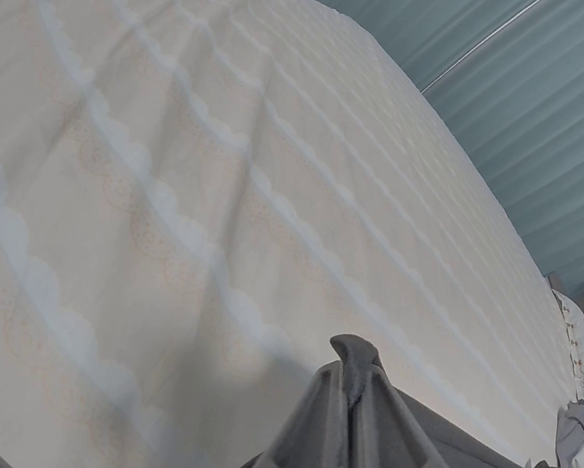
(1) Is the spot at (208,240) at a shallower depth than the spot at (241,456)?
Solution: No
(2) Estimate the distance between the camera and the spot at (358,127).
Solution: 0.358 m
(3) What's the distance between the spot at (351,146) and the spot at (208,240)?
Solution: 0.228 m
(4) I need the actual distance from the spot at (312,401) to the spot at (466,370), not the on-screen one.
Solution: 0.279 m
